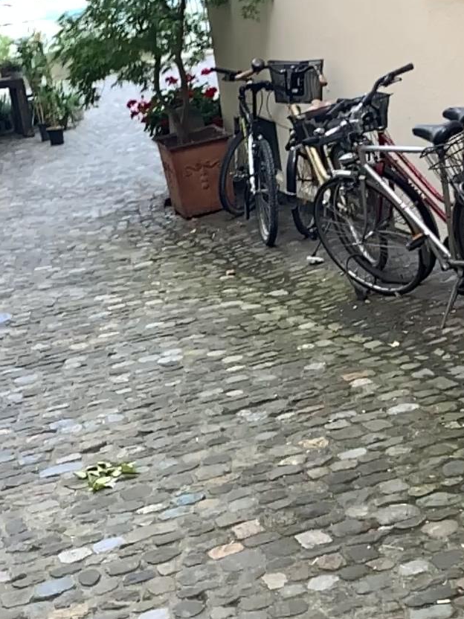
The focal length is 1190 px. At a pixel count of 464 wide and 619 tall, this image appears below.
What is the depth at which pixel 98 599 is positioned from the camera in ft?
10.8

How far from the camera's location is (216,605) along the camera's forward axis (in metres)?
3.16

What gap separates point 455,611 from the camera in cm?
291

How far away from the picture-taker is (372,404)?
443cm
